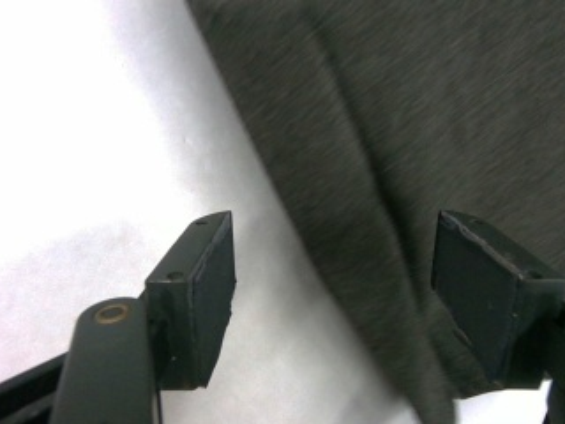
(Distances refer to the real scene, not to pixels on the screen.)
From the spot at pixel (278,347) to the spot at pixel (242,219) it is 4.9 centimetres.
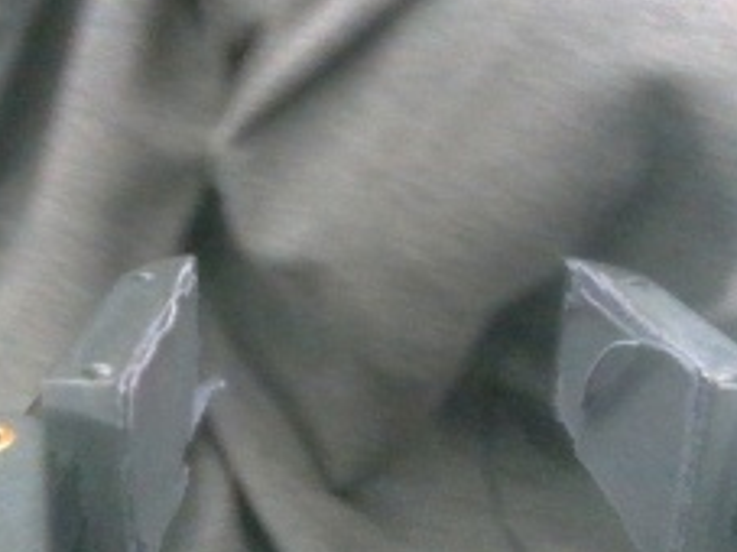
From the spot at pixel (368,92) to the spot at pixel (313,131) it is 1.2 centimetres.
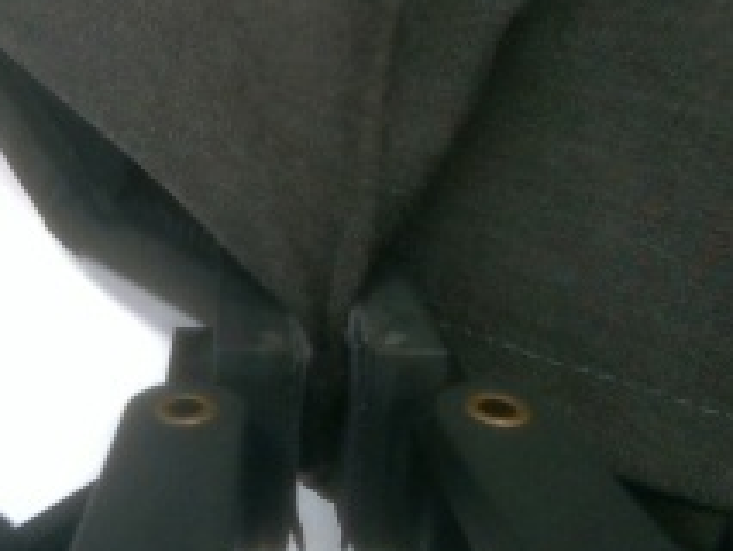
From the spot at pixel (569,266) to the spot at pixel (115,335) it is 9.9 centimetres.
